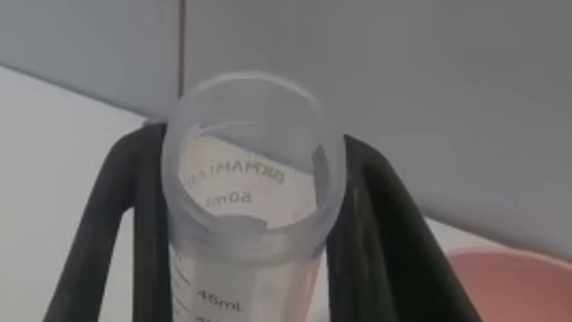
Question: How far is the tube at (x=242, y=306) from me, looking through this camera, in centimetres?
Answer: 11.9 centimetres

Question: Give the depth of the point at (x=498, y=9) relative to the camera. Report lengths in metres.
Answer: 0.317 metres

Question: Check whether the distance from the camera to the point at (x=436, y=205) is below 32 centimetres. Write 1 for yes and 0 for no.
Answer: 0

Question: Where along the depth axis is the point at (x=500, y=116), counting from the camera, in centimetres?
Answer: 35.7 centimetres

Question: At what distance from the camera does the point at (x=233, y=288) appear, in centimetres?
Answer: 11.5 centimetres

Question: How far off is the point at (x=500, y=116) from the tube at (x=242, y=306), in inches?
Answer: 10.5 inches

